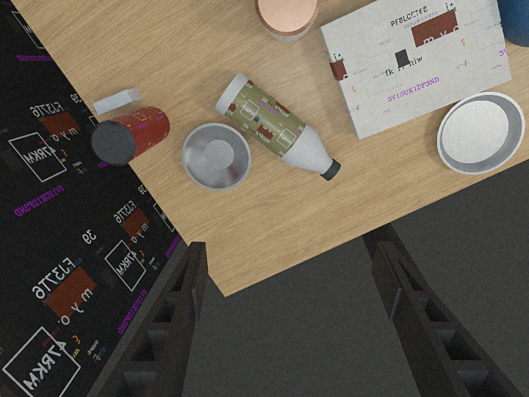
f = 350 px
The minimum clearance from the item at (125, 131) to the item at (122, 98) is 1.2 centimetres.
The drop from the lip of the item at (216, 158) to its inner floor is 2.2 centimetres.
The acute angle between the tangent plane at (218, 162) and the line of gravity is 90 deg.
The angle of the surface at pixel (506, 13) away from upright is 0 deg.
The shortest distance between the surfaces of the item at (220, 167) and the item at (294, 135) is 0.8 centimetres.
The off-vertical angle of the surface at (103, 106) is 90 deg.
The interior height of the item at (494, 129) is 1.5 centimetres.
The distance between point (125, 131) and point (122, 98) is 10.9 centimetres.
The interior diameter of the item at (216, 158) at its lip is 9.4 centimetres.
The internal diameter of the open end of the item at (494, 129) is 10.6 centimetres.
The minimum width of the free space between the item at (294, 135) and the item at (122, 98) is 11.3 centimetres.
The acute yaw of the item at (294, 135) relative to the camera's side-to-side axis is 37 deg.
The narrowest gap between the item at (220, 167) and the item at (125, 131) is 3.0 centimetres.
